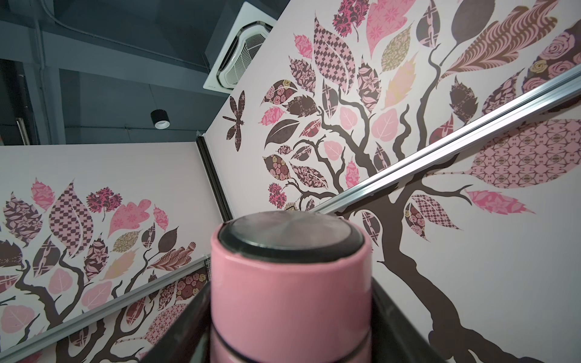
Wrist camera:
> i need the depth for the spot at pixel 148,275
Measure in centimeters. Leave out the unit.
63.9
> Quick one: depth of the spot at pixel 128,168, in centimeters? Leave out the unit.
71.7
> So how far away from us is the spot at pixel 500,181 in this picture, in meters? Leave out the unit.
0.358
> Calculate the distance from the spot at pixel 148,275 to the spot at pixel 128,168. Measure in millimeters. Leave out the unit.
350
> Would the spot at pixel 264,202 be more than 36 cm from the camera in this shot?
Yes
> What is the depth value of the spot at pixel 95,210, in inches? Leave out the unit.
24.3
